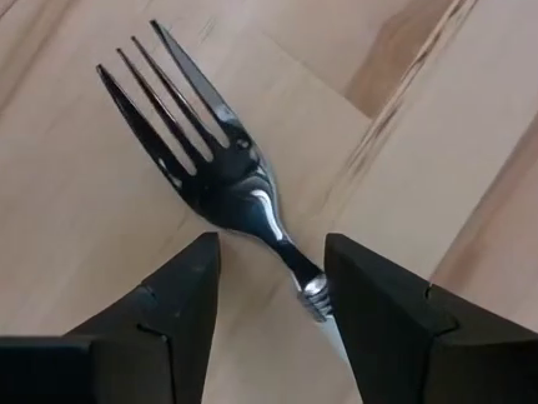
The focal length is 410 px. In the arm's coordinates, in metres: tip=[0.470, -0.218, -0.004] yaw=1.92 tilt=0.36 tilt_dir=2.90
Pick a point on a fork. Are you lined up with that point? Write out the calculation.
Fork: at (227, 190)
Going straight down, the gripper lands at: (277, 252)
Offset right in the picture ≈ -0.015 m
Offset up in the picture ≈ 0.017 m
Picture right, in the arm's axes = (cos(yaw), sin(yaw)) = (cos(1.92), sin(1.92)) = (-0.342, 0.940)
Picture up, in the arm's axes = (-sin(yaw), cos(yaw)) = (-0.940, -0.342)
Move = offset right × picture right + offset up × picture up = -0.015 × (-0.342, 0.940) + 0.017 × (-0.940, -0.342) = (-0.011, -0.020) m
Goal = tip + move = (0.470, -0.218) + (-0.011, -0.020) = (0.459, -0.238) m
Distance to move = √((-0.011)² + (-0.020)²) = 0.023 m
Lined up (within 0.02 m)? 0.023 ≥ 0.02, so no
